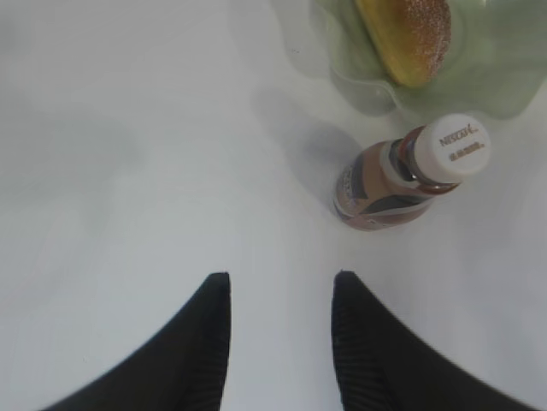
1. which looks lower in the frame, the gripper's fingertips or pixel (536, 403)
pixel (536, 403)
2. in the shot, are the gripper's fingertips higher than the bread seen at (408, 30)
no
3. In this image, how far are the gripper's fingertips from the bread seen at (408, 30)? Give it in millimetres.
around 276 millimetres
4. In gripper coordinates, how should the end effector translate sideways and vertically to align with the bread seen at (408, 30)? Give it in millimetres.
100 millimetres to the right and 71 millimetres up
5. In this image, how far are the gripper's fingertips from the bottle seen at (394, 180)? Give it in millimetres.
around 145 millimetres
